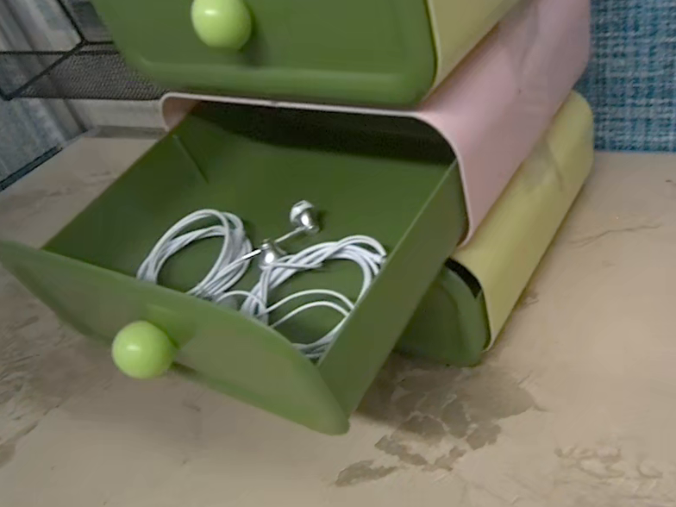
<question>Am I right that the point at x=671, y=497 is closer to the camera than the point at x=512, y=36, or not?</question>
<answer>Yep.</answer>
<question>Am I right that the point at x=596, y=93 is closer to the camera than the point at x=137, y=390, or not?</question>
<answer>Nope.</answer>
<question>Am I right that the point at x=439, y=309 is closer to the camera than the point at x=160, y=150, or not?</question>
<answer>Yep.</answer>
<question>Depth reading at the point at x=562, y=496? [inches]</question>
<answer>About 10.3 in.</answer>
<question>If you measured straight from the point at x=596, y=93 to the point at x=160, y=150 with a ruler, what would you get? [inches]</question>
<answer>About 14.2 in.</answer>
